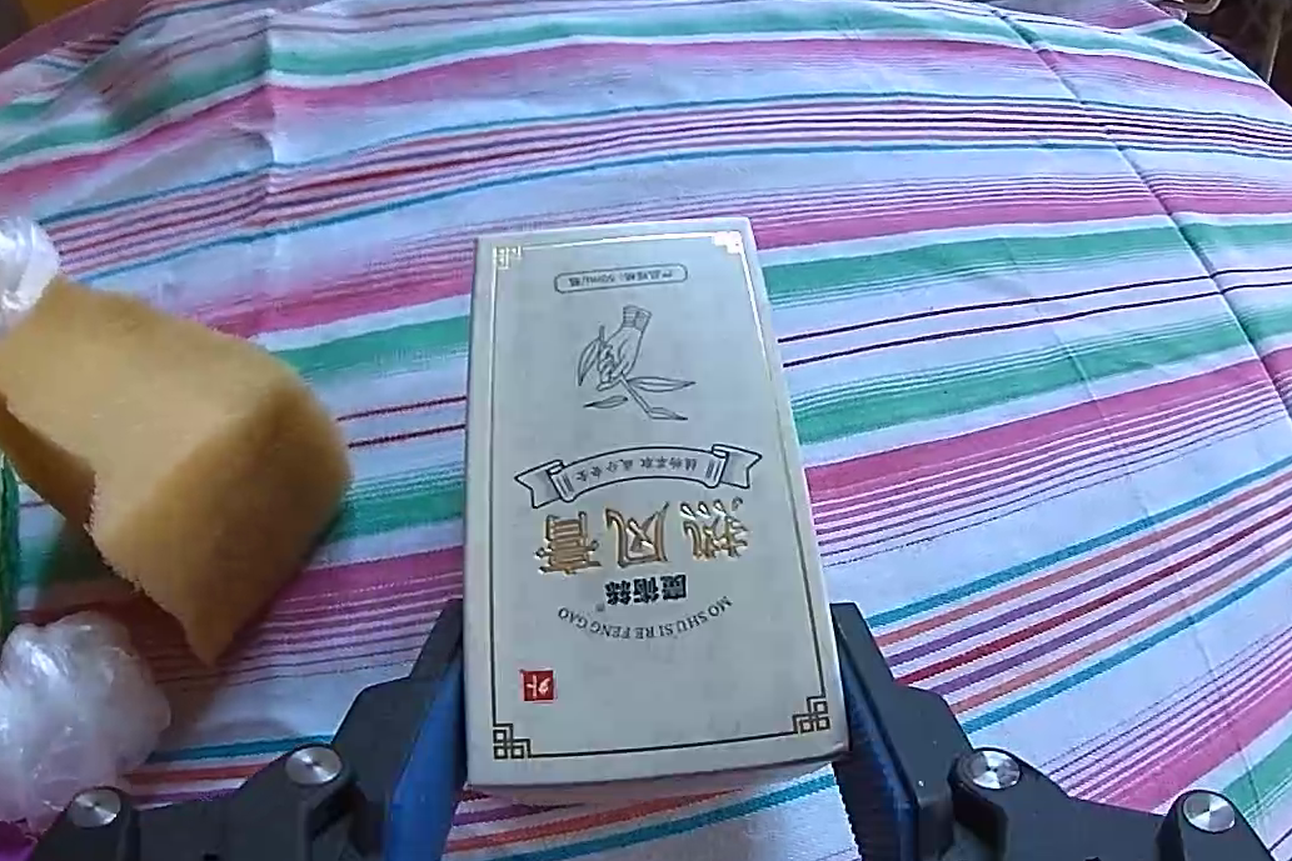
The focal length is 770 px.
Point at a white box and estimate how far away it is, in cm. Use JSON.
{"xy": [639, 504], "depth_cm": 11.6}
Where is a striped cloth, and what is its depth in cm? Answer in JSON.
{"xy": [1153, 355], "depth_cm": 21.4}
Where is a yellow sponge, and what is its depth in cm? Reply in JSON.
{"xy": [165, 452], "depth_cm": 12.2}
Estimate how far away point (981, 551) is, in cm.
17.5
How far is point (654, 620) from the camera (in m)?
0.11
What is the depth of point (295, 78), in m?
0.24
